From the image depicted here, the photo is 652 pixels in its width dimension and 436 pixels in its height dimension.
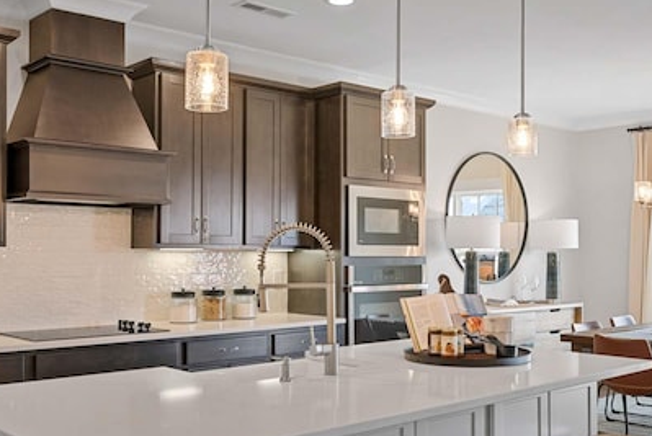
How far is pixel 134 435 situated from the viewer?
189 centimetres

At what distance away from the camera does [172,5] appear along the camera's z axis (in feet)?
14.8

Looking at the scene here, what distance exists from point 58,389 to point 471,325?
1550 millimetres

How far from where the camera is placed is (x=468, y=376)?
2.73 m

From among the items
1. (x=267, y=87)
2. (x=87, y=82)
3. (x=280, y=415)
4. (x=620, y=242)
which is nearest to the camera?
(x=280, y=415)

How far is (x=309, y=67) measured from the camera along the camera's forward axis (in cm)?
582

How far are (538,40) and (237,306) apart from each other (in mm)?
2605

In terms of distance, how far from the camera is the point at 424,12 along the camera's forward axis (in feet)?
15.1

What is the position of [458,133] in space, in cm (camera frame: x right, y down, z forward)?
(117, -75, 702)

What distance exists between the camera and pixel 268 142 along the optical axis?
17.5ft

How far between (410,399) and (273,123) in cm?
332

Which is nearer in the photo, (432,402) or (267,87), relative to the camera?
(432,402)

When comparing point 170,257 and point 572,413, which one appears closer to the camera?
point 572,413

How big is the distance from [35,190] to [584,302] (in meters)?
5.88

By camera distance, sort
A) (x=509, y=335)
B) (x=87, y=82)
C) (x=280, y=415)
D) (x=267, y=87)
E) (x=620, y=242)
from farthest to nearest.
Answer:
1. (x=620, y=242)
2. (x=267, y=87)
3. (x=87, y=82)
4. (x=509, y=335)
5. (x=280, y=415)

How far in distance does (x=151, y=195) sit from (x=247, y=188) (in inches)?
32.9

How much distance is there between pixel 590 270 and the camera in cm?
810

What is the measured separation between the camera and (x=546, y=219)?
780 centimetres

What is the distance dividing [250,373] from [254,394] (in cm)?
44

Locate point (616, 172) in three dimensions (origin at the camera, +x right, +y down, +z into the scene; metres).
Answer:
(2.93, -0.46, 7.98)

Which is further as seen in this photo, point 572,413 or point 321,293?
point 321,293

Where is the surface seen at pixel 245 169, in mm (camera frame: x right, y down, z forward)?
(-518, -316, 5190)

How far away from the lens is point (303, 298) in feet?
18.3
